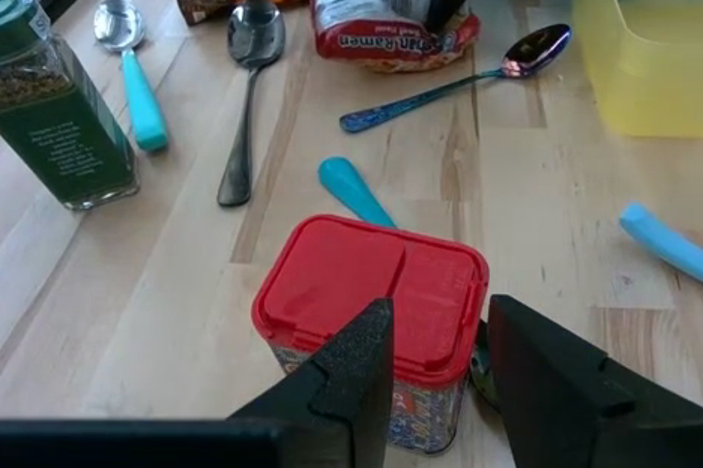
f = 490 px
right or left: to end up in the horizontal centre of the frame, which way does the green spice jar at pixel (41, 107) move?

Right.

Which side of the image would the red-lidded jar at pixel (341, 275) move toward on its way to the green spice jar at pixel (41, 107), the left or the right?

Left.

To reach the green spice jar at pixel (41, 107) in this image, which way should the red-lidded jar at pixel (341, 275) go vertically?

Up.

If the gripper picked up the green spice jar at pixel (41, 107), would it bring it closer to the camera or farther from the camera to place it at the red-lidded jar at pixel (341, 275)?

Closer.

